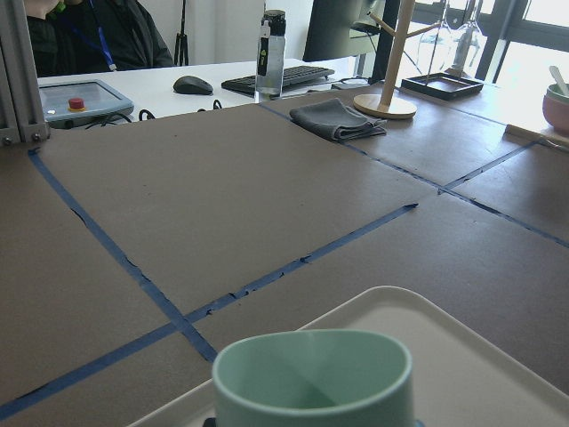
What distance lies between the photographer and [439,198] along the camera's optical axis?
52.6cm

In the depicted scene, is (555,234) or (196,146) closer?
(555,234)

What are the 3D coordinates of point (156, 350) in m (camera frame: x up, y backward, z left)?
(-0.091, -0.278, 0.086)

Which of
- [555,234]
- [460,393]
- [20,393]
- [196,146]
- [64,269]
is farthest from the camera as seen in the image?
[196,146]

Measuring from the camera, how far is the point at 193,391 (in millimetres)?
243

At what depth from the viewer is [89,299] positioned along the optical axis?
0.313 m

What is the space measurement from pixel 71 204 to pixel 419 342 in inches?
13.95

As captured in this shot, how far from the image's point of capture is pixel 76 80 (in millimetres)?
1051

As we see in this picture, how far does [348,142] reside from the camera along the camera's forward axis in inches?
26.15

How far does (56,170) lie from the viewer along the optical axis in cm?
48.0

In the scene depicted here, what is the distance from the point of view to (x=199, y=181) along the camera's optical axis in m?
0.496

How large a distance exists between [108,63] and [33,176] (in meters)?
1.025

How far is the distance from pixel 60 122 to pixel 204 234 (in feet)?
1.929

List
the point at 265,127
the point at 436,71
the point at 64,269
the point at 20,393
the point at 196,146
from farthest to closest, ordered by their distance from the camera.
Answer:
the point at 436,71
the point at 265,127
the point at 196,146
the point at 64,269
the point at 20,393

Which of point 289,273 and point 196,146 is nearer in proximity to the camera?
point 289,273

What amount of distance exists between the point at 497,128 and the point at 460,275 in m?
0.560

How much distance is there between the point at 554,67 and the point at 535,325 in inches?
27.60

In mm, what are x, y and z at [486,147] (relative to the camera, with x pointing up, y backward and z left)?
(120, -722, -353)

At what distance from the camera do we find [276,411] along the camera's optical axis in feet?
0.402

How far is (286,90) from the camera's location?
50.02 inches

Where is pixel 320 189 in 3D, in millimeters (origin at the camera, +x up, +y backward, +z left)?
(34, -514, -44)

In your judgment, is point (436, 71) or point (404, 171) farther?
point (436, 71)

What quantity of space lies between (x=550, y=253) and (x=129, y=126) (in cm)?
57.7
